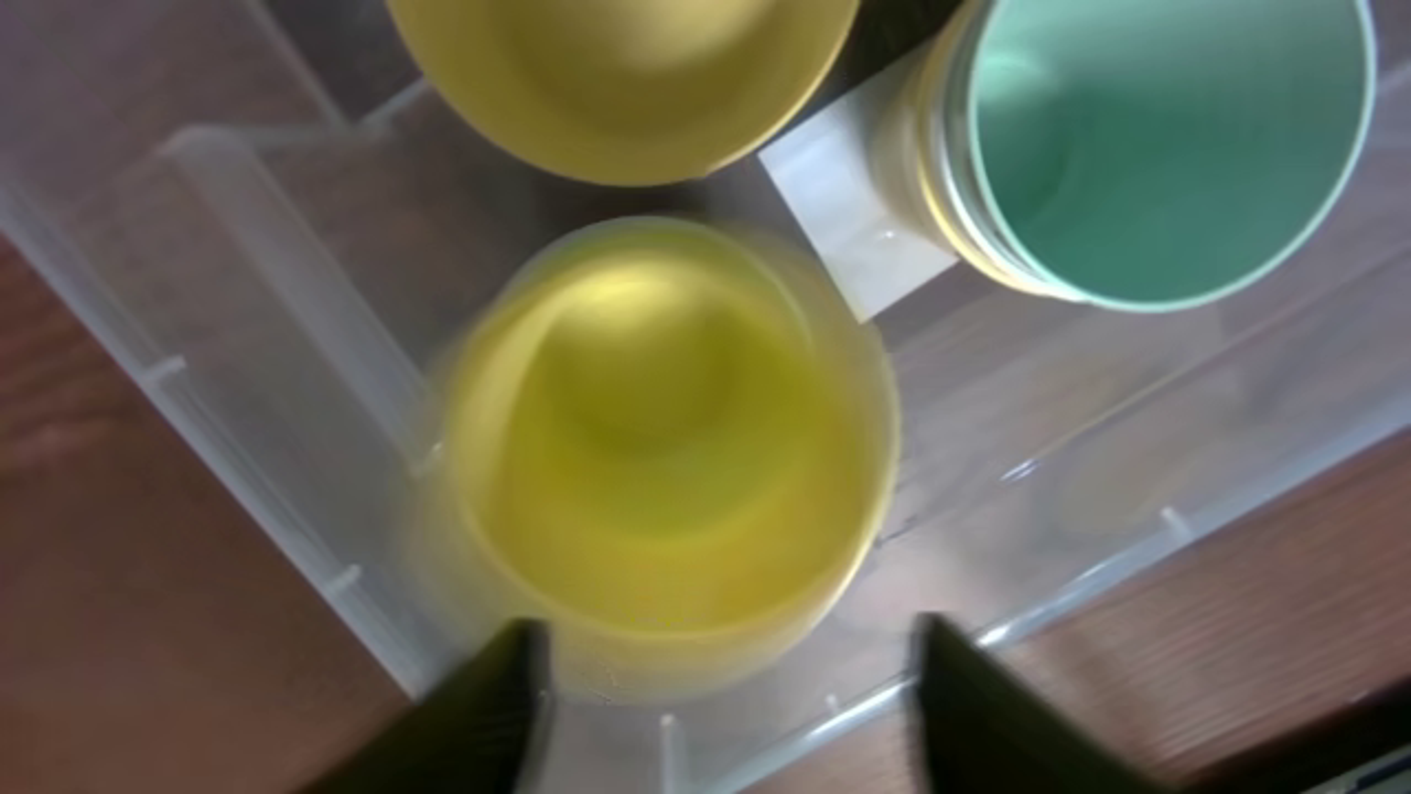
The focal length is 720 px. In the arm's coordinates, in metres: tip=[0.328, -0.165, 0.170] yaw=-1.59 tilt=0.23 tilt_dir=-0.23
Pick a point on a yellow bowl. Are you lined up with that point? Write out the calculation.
Yellow bowl: at (629, 91)
Spot straight below the gripper: (684, 375)
Gap right in the image ≈ -0.018 m
Gap up in the image ≈ 0.095 m
Image right, in the arm's axes = (cos(yaw), sin(yaw)) = (cos(-1.59), sin(-1.59)) = (-0.019, -1.000)
Image up, in the arm's axes = (-sin(yaw), cos(yaw)) = (1.000, -0.019)
Move = gap right · image right + gap up · image up = -0.018 · (-0.019, -1.000) + 0.095 · (1.000, -0.019) = (0.095, 0.016) m
Goal = tip + move = (0.328, -0.165) + (0.095, 0.016) = (0.423, -0.149) m
Length of the move = √(0.095² + 0.016²) = 0.096 m
Lined up (within 0.02 m)? 0.096 ≥ 0.02, so no
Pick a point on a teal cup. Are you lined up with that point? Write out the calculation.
Teal cup: at (1169, 113)
Spot straight below the gripper: (684, 375)
Gap right in the image ≈ 0.117 m
Gap up in the image ≈ 0.084 m
Image right, in the arm's axes = (cos(yaw), sin(yaw)) = (cos(-1.59), sin(-1.59)) = (-0.019, -1.000)
Image up, in the arm's axes = (-sin(yaw), cos(yaw)) = (1.000, -0.019)
Move = gap right · image right + gap up · image up = 0.117 · (-0.019, -1.000) + 0.084 · (1.000, -0.019) = (0.082, -0.119) m
Goal = tip + move = (0.328, -0.165) + (0.082, -0.119) = (0.410, -0.284) m
Length of the move = √(0.082² + (-0.119)²) = 0.145 m
Lined up (within 0.02 m)? 0.145 ≥ 0.02, so no
